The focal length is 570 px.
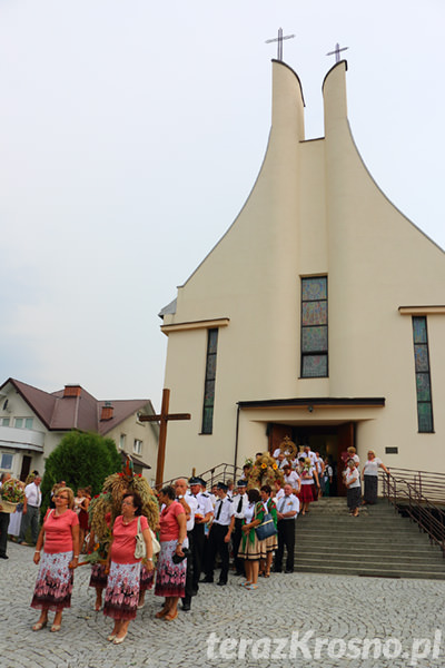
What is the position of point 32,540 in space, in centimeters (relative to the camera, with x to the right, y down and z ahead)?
(-462, 503, 1378)

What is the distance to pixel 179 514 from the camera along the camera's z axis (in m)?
6.55

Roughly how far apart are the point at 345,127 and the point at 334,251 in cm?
500

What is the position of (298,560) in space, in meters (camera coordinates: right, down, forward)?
(1.48, 4.41, 11.00)

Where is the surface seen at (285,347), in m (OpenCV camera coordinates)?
(2.09, 0.46, 18.77)

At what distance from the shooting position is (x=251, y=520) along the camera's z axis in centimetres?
891

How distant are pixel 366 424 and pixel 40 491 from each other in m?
9.45

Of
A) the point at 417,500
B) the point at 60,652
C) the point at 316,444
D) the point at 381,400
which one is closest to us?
the point at 60,652

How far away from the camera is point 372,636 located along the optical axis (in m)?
5.85

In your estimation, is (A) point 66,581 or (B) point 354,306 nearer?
(A) point 66,581

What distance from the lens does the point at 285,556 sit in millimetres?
11352

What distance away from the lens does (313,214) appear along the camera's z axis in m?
20.4

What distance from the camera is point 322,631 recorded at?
5965 mm

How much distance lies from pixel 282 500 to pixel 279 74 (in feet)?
58.5

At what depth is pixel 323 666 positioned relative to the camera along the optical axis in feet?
16.1

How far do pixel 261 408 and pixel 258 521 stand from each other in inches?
359

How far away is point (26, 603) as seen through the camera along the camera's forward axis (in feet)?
22.6

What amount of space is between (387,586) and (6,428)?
22.6 meters

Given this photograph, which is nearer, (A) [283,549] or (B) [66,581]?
(B) [66,581]

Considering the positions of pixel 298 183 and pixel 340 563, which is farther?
pixel 298 183

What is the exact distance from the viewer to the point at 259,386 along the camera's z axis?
60.0 ft

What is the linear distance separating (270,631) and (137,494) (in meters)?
2.01

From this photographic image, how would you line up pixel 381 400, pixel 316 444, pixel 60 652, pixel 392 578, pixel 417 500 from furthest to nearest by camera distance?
1. pixel 316 444
2. pixel 381 400
3. pixel 417 500
4. pixel 392 578
5. pixel 60 652
